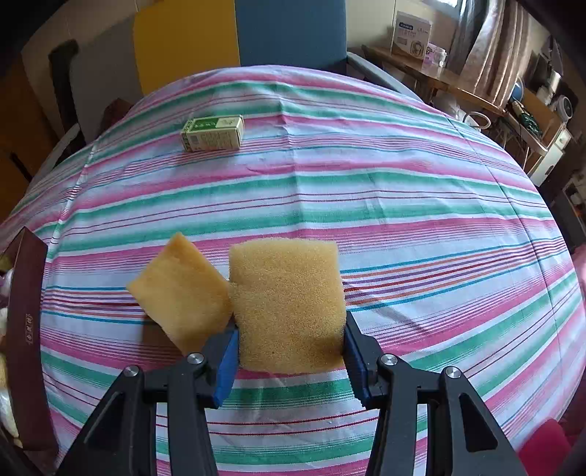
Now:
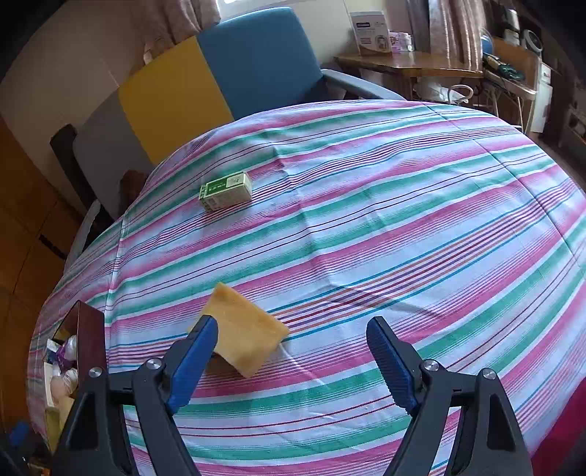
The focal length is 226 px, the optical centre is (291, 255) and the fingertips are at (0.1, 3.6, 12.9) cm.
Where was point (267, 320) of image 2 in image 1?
[227, 294]
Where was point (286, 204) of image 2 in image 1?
[278, 162]
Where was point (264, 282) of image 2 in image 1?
[232, 245]
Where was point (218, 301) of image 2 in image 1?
[172, 256]
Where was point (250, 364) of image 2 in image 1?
[195, 343]
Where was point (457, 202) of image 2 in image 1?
[462, 218]
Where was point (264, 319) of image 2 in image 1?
[224, 291]
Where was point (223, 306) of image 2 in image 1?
[176, 264]
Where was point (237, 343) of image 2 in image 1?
[184, 314]
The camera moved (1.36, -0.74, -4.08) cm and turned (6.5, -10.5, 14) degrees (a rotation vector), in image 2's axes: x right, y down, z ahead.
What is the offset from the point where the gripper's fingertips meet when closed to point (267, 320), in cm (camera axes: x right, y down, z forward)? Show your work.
Same point in image 1: (227, 294)
Lens distortion: small
Without the rotation = (227, 294) rotated by (-6.5, 10.5, -14) degrees = (283, 329)
Shift in x = 283 - 267 = 16 px
Pixels from centre = 283 - 291 = -8 px
Depth = (focal length · move right - pixels from centre · move ahead) / shift = (226 · 1.36 - (-8) · (-4.08)) / 16 = (307.36 - 32.64) / 16 = 274.72 / 16 = 17.2 cm
Right of the camera ≈ -1.9 cm
Down from the camera ≈ 5.1 cm
Offset = (right, down, depth) - fingertips = (-1.9, 5.1, 17.2) - (0.1, 3.6, 12.9) = (-2.0, 1.5, 4.3) cm
Is that point where the fingertips would close? no
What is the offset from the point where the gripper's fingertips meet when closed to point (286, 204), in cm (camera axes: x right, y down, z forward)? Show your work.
Same point in image 1: (278, 162)
Lens distortion: too large to triangulate
Depth by eye ≈ 27.4 cm
Right of the camera ≈ -0.5 cm
Down from the camera ≈ -6.4 cm
Offset = (right, down, depth) - fingertips = (-0.5, -6.4, 27.4) - (0.1, 3.6, 12.9) = (-0.6, -10.0, 14.5) cm
Is that point where the fingertips would close? no
